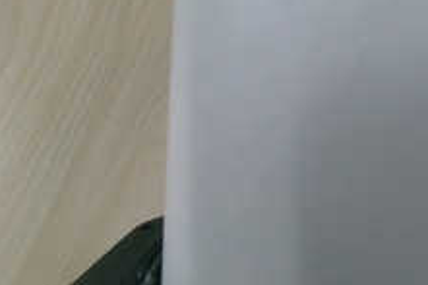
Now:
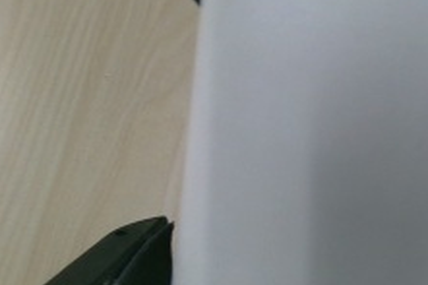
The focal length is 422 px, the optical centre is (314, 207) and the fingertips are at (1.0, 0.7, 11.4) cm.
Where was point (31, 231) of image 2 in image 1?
[19, 262]
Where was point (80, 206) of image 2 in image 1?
[72, 239]
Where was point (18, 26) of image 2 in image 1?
[32, 67]
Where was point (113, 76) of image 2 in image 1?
[118, 117]
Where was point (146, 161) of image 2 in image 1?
[142, 199]
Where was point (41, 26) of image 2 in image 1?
[55, 68]
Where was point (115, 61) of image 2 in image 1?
[122, 103]
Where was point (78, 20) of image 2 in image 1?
[91, 65]
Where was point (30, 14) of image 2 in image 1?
[45, 57]
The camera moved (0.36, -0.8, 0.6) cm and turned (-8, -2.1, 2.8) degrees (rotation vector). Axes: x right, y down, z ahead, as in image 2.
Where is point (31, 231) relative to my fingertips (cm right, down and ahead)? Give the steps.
Match in image 1: (19, 262)
Lens distortion: small
Corrected for the turn = (19, 262) rotated by (8, 2.1, -2.8) degrees = (46, 216)
Shift in x = 46 - 31 = 15 px
Pixels from centre = 46 - 314 = -268 px
Depth = (focal length * move right - pixels from centre * move ahead) / shift = (422 * 0.36 - (-268) * 0.6) / 15 = (151.92 - (-160.8)) / 15 = 312.72 / 15 = 20.8 cm
Right of the camera = (x - centre x) * depth / focal length = (31 - 314) * 20.8 / 422 = -13.9 cm
Down from the camera = (y - centre y) * depth / focal length = (231 - 207) * 20.8 / 422 = 1.2 cm
From the fingertips = (right, down, depth) - fingertips = (-13.9, 1.2, 20.8) - (1.0, 0.7, 11.4) = (-14.9, 0.5, 9.4) cm
If I closed now, would that point be between the fingertips? no
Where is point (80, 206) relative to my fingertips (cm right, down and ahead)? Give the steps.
Match in image 1: (72, 239)
Lens distortion: small
Corrected for the turn = (72, 239) rotated by (8, 2.1, -2.8) degrees = (93, 191)
Shift in y = 191 - 206 = -15 px
Pixels from centre = 191 - 207 = -16 px
Depth = (focal length * move down - pixels from centre * move ahead) / shift = (422 * (-0.8) - (-16) * 0.6) / (-15) = (-337.6 - (-9.6)) / (-15) = -328 / (-15) = 21.9 cm
Right of the camera = (x - centre x) * depth / focal length = (80 - 314) * 21.9 / 422 = -12.1 cm
Down from the camera = (y - centre y) * depth / focal length = (206 - 207) * 21.9 / 422 = -0.1 cm
From the fingertips = (right, down, depth) - fingertips = (-12.1, -0.1, 21.9) - (1.0, 0.7, 11.4) = (-13.1, -0.8, 10.5) cm
If I closed now, would that point be between the fingertips? no
